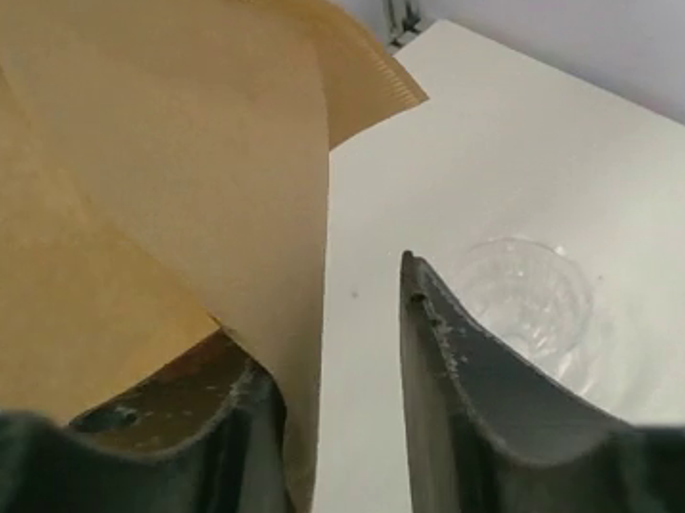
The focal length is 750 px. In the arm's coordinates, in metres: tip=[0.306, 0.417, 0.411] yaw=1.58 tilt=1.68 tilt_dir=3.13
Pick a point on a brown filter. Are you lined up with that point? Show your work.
Brown filter: pixel (113, 192)
Where the gripper would land if it went straight down: (356, 272)
Offset right in the image ≈ -0.032 m
Offset up in the image ≈ -0.011 m (measured parallel to the ground, though from here the point appears above the landing spot)
Image right, in the arm's axes = (cos(yaw), sin(yaw)) = (cos(1.58), sin(1.58)) = (-0.009, 1.000)
Image up, in the arm's axes = (-sin(yaw), cos(yaw)) = (-1.000, -0.009)
Move = offset right × image right + offset up × image up = -0.032 × (-0.009, 1.000) + (-0.011) × (-1.000, -0.009) = (0.011, -0.032) m
New position = tip + move = (0.306, 0.417) + (0.011, -0.032) = (0.317, 0.385) m
Distance to move = √(0.011² + (-0.032)²) = 0.034 m
Lined up (within 0.02 m)? 0.034 ≥ 0.02, so no
